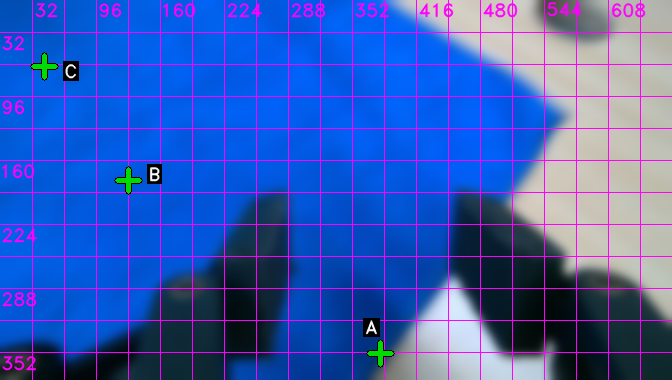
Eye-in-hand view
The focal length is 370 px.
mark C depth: 19 cm
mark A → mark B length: 12 cm
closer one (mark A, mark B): mark A
